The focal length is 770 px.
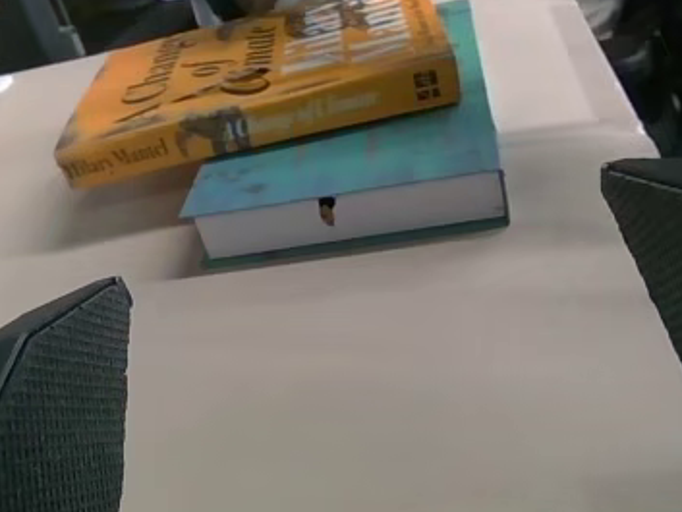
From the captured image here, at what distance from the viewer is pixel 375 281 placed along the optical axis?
0.352 meters

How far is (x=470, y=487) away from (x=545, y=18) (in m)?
0.392

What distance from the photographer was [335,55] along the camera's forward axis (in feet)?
1.414

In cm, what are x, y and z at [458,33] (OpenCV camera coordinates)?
(7.2, -13.7, 46.7)

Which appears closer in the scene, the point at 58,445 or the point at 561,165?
the point at 58,445

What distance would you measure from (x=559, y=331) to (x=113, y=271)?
219 millimetres

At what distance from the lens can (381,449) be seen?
0.277 meters

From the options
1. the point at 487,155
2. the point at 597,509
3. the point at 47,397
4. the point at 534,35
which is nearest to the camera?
the point at 47,397

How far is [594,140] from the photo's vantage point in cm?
39.8

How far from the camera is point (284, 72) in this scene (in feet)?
1.401

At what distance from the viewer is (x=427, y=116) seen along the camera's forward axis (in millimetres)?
400

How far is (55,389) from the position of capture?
8.2 cm

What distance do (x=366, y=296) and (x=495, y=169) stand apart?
81 mm

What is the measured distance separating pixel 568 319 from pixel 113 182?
10.34 inches

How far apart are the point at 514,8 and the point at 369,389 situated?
385 millimetres

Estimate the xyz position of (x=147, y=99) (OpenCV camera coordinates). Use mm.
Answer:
(-116, -94, 449)

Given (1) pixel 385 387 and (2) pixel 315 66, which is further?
(2) pixel 315 66

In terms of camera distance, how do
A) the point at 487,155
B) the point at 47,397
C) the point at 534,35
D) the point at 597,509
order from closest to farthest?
the point at 47,397
the point at 597,509
the point at 487,155
the point at 534,35

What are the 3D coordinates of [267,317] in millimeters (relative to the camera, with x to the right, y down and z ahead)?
(-33, 28, 346)

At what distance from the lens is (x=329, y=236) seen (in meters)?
0.376

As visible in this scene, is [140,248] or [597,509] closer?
[597,509]

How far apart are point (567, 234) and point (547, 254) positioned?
0.014 m

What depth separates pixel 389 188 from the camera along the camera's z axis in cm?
35.4
